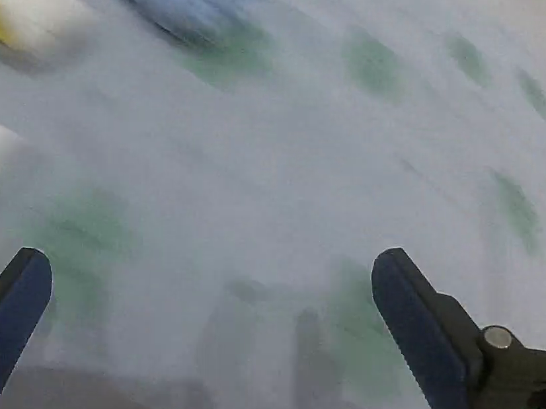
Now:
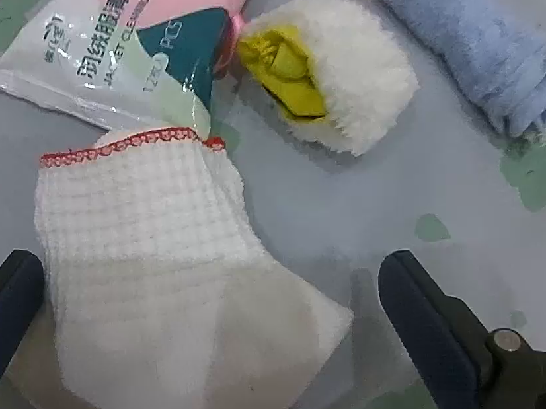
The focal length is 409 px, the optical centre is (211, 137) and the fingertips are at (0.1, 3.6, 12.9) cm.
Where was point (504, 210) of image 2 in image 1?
[176, 86]
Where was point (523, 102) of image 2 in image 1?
[186, 10]
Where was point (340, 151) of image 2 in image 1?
[33, 62]
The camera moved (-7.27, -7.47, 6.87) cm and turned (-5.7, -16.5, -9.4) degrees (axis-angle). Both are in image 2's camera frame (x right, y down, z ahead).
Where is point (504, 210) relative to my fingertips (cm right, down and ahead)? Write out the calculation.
Same point in image 1: (176, 86)
Lens distortion: too large to triangulate
Depth by eye ≈ 13.5 cm
Right of the camera ≈ 12.1 cm
Down from the camera ≈ 3.0 cm
Offset = (right, down, depth) − fingertips = (12.1, 3.0, 13.5) − (0.1, 3.6, 12.9) = (12.0, -0.6, 0.6) cm
Is that point where the fingertips would close? no
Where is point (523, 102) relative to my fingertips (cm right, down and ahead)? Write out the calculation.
Same point in image 1: (186, 10)
Lens distortion: too large to triangulate
Depth by eye ≈ 13.5 cm
Right of the camera ≈ 13.2 cm
Down from the camera ≈ -1.5 cm
Offset = (right, down, depth) − fingertips = (13.2, -1.5, 13.5) − (0.1, 3.6, 12.9) = (13.1, -5.1, 0.6) cm
Is that point where the fingertips would close? no
